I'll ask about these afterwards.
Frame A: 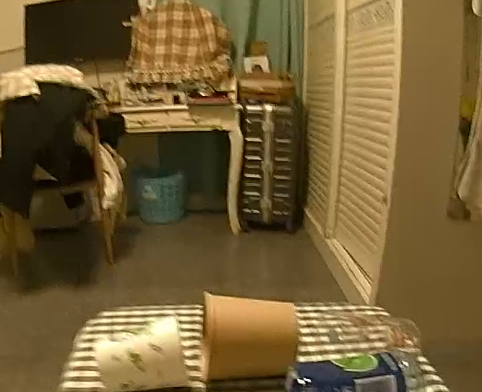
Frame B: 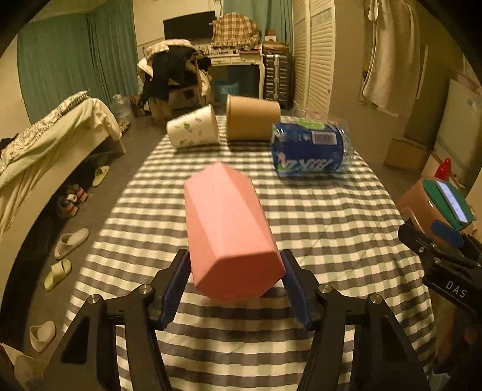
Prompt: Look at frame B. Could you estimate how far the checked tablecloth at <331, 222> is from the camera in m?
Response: 0.19 m

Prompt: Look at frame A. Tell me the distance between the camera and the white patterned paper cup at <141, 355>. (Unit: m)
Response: 0.37 m

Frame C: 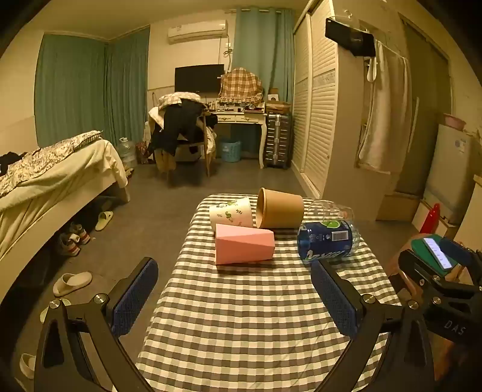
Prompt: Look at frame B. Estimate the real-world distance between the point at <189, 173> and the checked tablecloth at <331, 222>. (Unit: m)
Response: 0.20 m

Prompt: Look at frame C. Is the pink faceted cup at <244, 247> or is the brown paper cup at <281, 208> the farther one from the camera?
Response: the brown paper cup

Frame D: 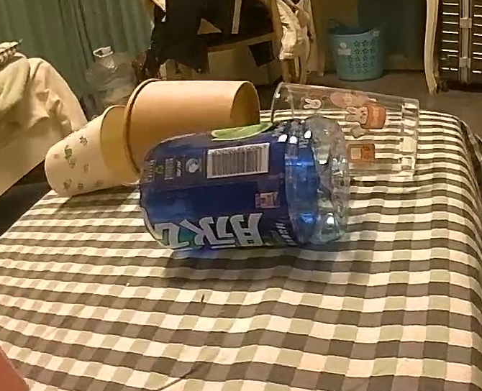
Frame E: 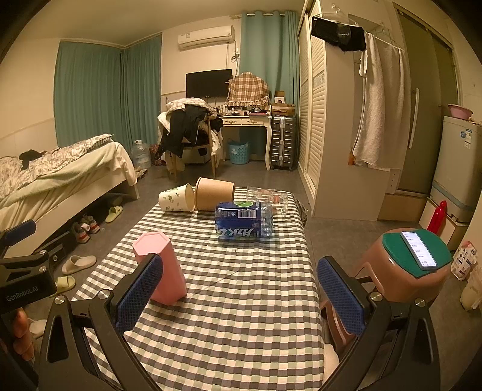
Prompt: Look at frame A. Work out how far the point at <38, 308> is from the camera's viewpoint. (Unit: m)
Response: 1.58 m

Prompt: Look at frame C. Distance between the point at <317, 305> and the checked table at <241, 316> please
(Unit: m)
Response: 0.12 m

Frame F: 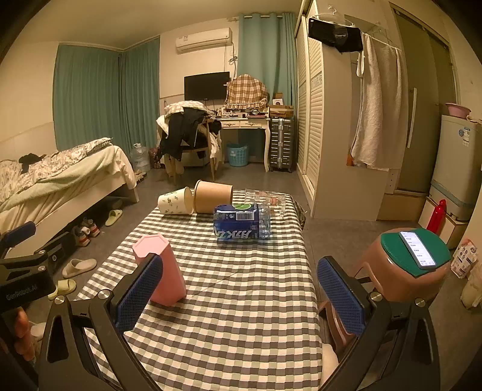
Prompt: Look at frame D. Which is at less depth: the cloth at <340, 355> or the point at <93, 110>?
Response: the cloth at <340, 355>

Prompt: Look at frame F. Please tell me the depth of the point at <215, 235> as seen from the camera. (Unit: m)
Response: 0.37 m

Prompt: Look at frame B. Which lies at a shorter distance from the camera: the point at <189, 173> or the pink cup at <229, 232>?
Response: the pink cup at <229, 232>

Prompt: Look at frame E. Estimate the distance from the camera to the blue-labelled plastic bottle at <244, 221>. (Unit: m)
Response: 0.35 m

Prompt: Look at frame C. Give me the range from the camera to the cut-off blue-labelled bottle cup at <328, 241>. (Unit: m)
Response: 0.28 m

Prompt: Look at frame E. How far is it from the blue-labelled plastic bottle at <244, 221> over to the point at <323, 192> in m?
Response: 1.11 m

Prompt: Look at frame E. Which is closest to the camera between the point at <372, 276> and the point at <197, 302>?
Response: the point at <197, 302>

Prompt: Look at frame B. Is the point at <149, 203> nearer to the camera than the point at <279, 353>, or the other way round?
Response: the point at <279, 353>

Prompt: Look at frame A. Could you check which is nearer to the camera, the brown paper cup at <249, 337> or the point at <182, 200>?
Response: the brown paper cup at <249, 337>

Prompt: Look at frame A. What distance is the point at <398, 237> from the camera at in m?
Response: 1.31 m

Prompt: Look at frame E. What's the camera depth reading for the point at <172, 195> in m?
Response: 0.44 m

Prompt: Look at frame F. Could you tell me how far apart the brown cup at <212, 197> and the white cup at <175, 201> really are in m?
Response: 0.10 m

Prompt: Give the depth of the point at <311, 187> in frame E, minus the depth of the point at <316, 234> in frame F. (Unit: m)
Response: 0.41 m

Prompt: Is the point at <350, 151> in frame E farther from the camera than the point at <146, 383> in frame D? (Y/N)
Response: Y

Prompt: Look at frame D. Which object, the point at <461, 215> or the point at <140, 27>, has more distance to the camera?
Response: the point at <140, 27>

